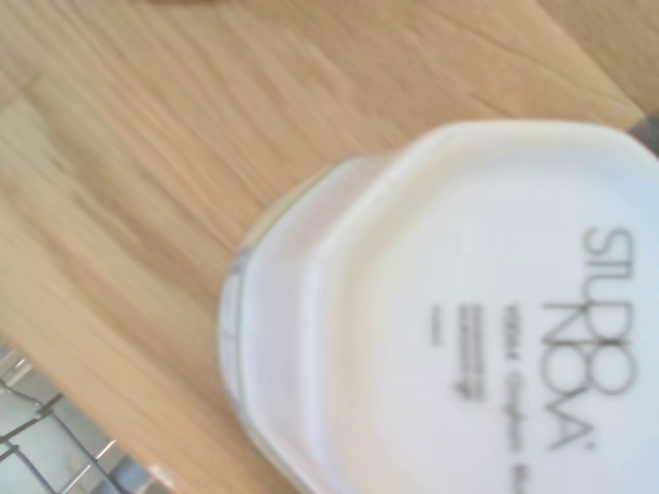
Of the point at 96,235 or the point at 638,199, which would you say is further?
the point at 96,235

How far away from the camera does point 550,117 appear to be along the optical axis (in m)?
0.16

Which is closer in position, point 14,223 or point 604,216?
point 604,216

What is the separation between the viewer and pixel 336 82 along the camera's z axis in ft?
0.50

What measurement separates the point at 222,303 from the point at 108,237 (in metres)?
0.03

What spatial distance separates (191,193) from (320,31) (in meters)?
0.05

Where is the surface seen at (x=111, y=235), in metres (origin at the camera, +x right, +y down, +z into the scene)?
(-0.051, -0.004, 0.141)

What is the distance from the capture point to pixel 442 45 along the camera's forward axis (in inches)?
6.19

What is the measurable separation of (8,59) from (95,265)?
50 mm

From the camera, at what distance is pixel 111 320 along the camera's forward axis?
0.14 m

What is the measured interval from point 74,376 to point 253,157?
0.208 feet

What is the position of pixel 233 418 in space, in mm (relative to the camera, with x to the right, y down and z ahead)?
(-24, 38, 142)

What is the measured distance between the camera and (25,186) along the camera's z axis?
0.14m

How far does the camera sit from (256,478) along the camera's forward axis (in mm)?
141

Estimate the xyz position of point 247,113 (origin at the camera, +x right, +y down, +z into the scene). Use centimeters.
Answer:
(-2.2, -3.3, 14.8)

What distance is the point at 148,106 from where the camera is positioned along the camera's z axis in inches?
5.66

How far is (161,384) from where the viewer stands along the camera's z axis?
140 mm

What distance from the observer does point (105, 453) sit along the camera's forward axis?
40.7 cm

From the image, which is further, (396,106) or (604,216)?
(396,106)

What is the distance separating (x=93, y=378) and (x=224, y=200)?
0.162 ft
